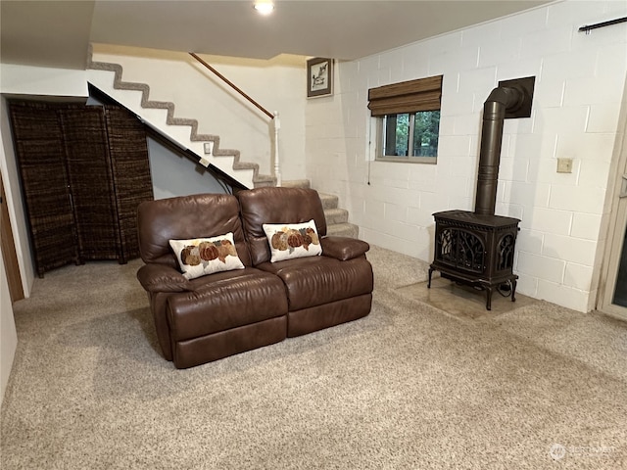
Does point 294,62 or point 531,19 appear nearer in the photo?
point 531,19

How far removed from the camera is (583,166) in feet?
9.55

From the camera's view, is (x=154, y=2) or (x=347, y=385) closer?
(x=347, y=385)

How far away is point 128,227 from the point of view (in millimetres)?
4469

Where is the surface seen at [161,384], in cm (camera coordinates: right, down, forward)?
(-85, 83, 222)

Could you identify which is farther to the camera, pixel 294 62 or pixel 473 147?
pixel 294 62

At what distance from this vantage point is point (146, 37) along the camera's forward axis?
374 cm

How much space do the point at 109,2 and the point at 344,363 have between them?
9.77ft

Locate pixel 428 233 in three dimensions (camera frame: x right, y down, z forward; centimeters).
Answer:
(124, -2, 429)

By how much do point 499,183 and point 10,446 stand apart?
12.1ft

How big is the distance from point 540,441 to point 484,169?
7.04 feet

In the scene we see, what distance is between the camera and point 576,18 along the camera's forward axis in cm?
283

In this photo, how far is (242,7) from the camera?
301cm

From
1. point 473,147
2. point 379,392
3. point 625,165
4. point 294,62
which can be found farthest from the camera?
point 294,62

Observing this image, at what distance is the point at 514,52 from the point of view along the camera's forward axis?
3.23 metres

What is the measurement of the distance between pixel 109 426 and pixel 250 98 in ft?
14.4

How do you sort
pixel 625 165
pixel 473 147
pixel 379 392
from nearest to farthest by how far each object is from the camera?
pixel 379 392
pixel 625 165
pixel 473 147

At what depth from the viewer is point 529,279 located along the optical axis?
336 cm

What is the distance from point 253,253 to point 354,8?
6.66 ft

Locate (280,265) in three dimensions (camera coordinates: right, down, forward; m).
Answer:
(-0.24, 0.23, 2.91)

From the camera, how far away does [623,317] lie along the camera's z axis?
2.94 meters

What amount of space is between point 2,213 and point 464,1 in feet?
13.2

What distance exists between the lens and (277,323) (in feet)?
8.58
